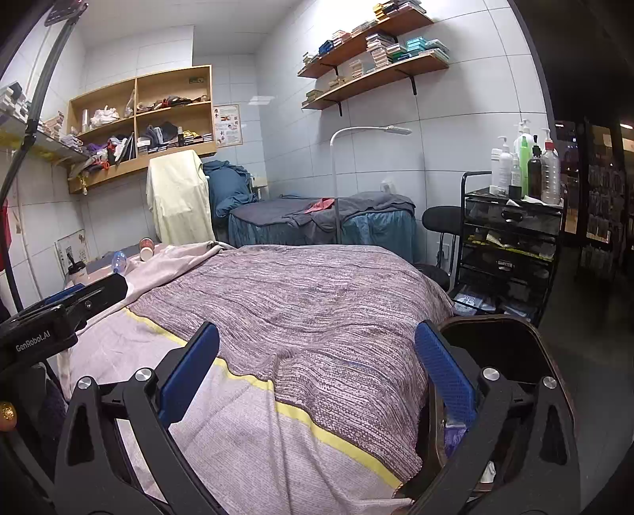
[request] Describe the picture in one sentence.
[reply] Past a gripper's dark jaws with blue pads, a white-tiled room holds two covered beds, wooden wall shelves, a black rack of bottles and an open dark bin.
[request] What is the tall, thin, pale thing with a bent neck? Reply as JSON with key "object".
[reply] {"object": "floor lamp"}
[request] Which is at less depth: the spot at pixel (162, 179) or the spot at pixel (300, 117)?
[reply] the spot at pixel (162, 179)
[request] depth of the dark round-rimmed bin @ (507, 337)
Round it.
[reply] 0.3 metres
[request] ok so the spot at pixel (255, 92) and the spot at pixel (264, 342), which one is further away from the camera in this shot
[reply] the spot at pixel (255, 92)
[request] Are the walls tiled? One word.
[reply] Yes
